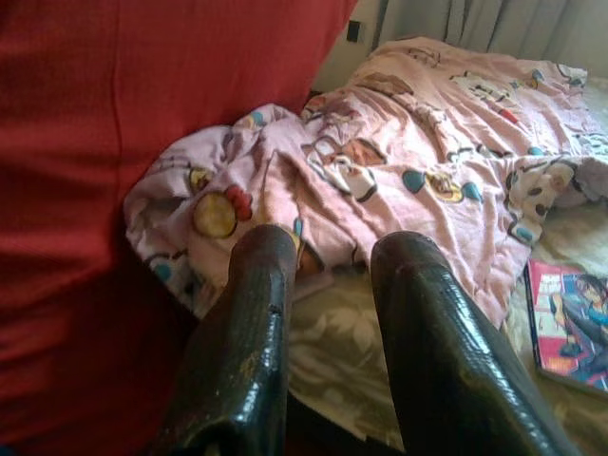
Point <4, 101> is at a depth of 30 cm.
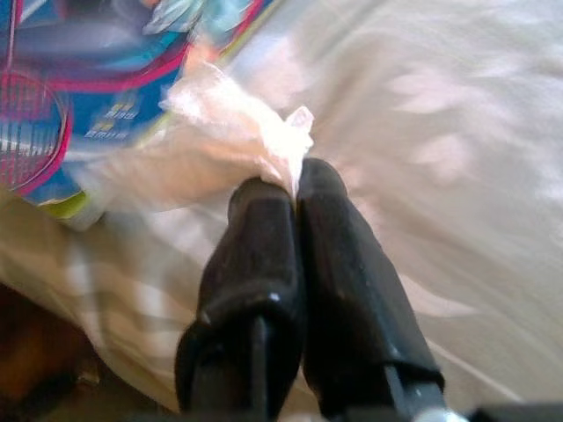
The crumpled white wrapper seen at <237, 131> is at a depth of 9 cm.
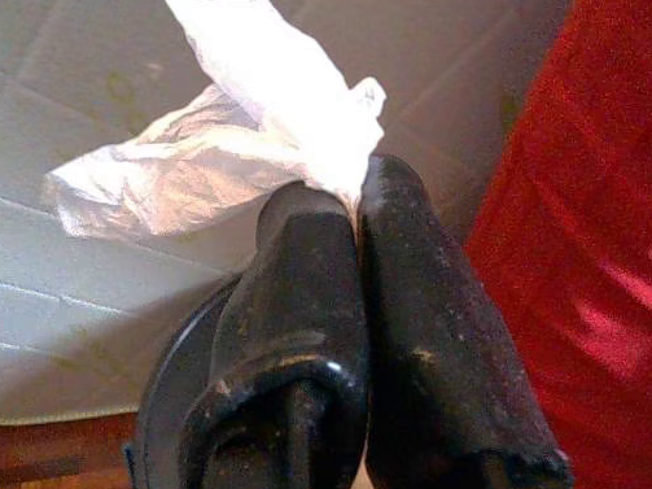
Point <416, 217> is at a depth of 7 cm.
